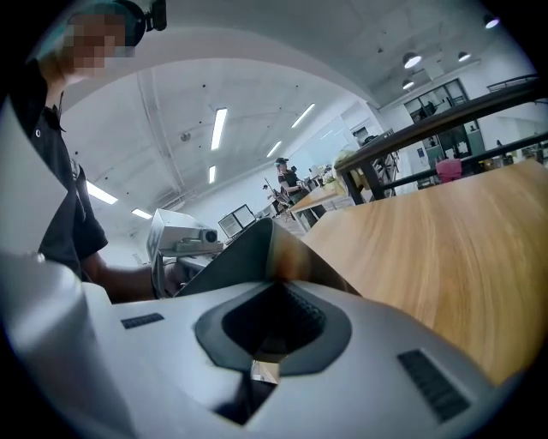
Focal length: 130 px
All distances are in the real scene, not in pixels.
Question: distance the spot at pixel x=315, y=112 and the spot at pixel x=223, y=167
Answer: 443.8 cm

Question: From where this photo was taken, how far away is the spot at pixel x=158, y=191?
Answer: 360.2 cm

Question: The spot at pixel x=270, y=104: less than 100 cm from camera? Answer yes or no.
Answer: no

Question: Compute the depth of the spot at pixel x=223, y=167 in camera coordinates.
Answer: 517.1 cm

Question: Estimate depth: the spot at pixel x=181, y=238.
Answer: 15.0 cm

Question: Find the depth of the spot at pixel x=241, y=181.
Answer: 540.6 cm

